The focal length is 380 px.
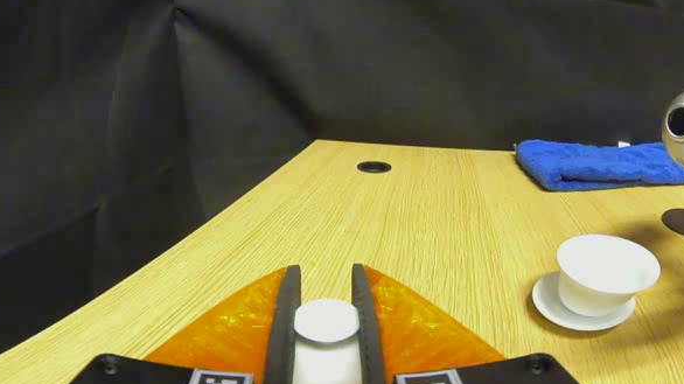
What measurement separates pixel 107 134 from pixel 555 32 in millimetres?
785

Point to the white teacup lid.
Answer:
(326, 326)

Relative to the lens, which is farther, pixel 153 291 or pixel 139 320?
pixel 153 291

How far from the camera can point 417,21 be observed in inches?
22.72

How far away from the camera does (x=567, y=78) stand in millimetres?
553

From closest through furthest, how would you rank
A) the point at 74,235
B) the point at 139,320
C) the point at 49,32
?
the point at 139,320
the point at 49,32
the point at 74,235

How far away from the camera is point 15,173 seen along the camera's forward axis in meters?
0.368

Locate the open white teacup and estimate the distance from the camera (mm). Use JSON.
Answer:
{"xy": [605, 271], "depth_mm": 210}

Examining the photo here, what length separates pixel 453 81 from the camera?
0.620 metres

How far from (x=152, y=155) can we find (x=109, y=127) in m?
0.122

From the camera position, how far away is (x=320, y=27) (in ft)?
1.995

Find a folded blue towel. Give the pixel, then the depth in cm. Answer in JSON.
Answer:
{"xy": [600, 163], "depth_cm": 47.4}

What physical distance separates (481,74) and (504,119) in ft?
0.349

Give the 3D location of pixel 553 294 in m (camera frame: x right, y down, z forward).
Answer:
(0.166, 0.102, 0.255)

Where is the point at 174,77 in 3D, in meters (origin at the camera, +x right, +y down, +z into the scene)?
(-0.326, -0.240, 0.637)

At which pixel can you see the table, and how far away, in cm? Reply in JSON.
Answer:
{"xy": [434, 227], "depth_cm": 41.0}

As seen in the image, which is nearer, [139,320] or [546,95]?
[139,320]

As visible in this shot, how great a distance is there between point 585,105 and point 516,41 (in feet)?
0.630

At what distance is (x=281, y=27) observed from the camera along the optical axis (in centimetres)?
61.4

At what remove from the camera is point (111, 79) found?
1.624 ft

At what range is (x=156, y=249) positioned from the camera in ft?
2.226
